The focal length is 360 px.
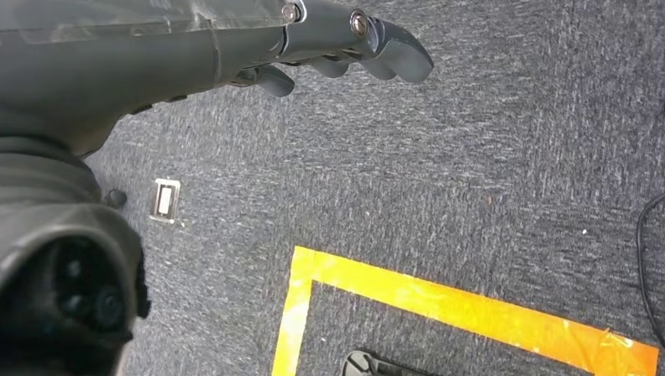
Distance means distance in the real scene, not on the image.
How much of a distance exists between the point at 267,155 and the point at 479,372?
56.1 cm

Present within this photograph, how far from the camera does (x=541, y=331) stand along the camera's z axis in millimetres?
498

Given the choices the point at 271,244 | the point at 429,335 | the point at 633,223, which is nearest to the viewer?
the point at 633,223

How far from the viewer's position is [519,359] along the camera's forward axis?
50.8 centimetres

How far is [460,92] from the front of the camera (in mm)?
590

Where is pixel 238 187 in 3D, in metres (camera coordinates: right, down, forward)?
(-0.213, -0.001, 0.830)

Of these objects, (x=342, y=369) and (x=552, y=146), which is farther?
(x=342, y=369)

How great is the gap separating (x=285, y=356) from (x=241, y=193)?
35.6 centimetres

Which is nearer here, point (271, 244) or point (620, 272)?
point (620, 272)

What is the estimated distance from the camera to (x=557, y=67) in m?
0.523

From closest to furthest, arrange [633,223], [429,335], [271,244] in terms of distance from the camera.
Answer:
1. [633,223]
2. [429,335]
3. [271,244]

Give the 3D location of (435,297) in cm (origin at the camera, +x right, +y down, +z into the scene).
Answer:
(16.5, 17.6, 57.7)

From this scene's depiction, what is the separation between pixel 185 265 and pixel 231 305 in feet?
0.616

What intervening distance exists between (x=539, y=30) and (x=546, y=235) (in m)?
0.311

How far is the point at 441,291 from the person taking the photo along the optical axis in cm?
57.3

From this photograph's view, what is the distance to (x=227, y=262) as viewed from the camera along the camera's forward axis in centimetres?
82.6

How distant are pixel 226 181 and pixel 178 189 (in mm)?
182

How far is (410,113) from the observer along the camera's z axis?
628mm

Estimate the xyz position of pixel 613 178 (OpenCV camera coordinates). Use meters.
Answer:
(0.378, -0.013, 0.474)

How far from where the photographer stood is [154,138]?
1.031m

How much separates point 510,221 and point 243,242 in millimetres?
544

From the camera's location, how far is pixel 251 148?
0.820 meters

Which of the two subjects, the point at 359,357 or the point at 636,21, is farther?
the point at 359,357
